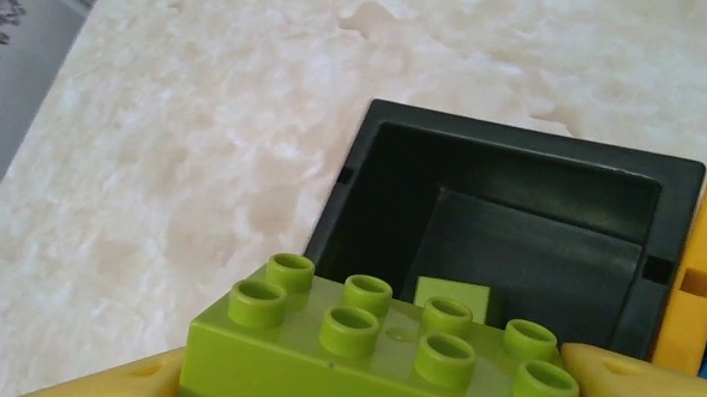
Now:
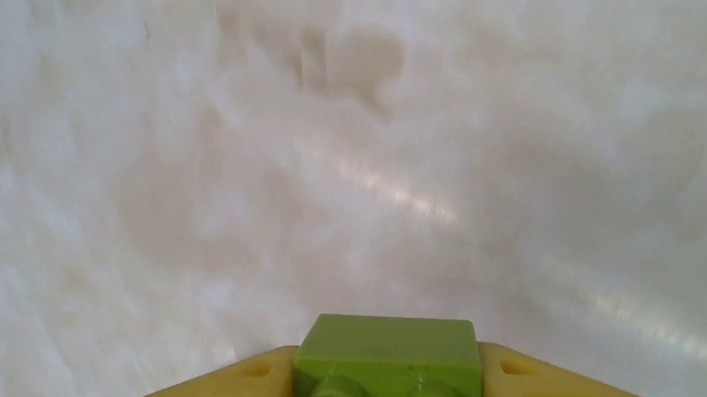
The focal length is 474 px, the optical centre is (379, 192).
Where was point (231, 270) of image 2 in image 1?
out of view
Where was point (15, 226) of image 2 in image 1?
out of view
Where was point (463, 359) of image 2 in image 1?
on the gripper
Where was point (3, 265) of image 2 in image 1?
out of view
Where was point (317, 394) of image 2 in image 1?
moved
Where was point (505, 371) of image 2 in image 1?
on the gripper
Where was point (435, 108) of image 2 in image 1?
out of view
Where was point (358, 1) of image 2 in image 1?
out of view
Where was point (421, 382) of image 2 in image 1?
moved
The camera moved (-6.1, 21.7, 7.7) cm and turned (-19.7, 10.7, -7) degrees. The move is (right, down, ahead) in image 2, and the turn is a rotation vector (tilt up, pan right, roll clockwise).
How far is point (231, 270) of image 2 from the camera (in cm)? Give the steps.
Match in image 1: out of view, so can't triangulate
Estimated depth ≈ 17.3 cm
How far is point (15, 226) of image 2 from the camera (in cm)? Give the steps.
Match in image 1: out of view, so can't triangulate
Estimated depth ≈ 19.8 cm
